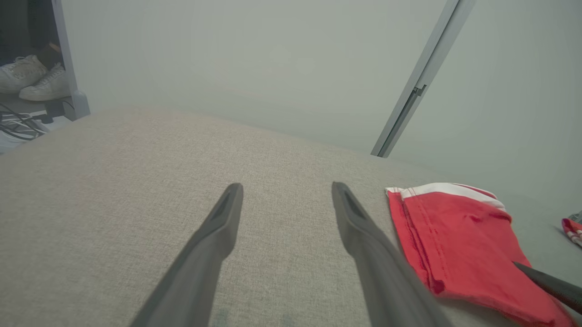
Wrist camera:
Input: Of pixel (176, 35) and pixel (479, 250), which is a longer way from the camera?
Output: pixel (176, 35)
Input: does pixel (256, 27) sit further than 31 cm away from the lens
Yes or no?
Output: yes
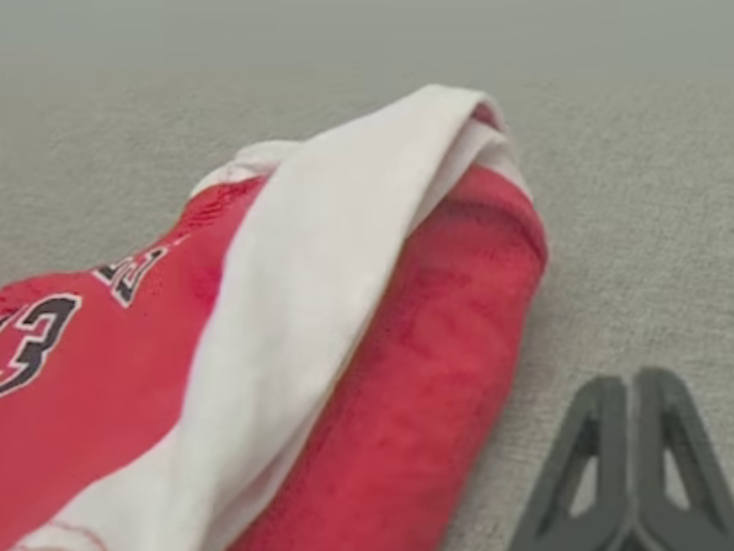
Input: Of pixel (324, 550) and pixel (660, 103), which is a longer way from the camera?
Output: pixel (660, 103)
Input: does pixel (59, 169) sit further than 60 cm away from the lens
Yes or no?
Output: no
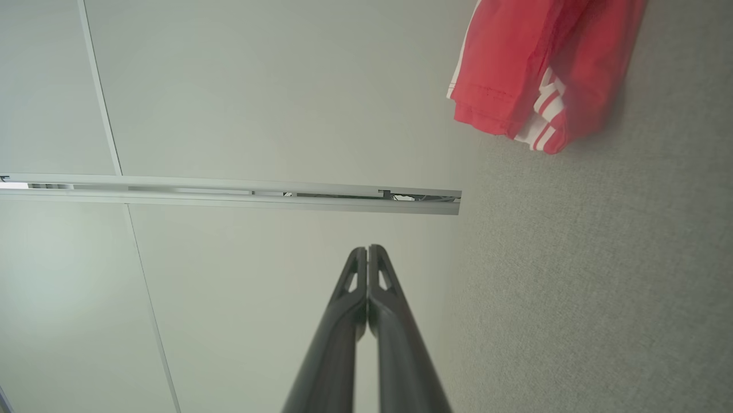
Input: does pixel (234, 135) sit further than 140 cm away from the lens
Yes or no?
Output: no
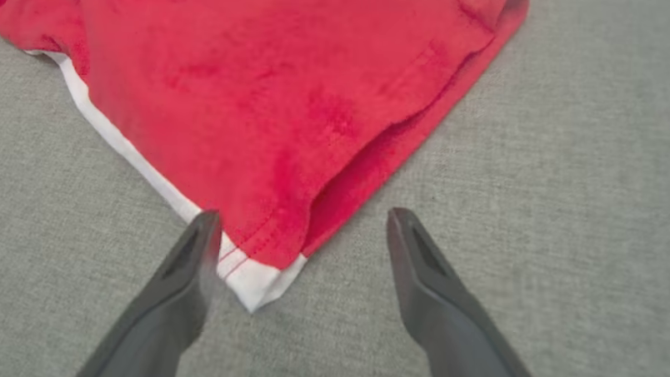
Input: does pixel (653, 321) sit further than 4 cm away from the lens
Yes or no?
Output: yes
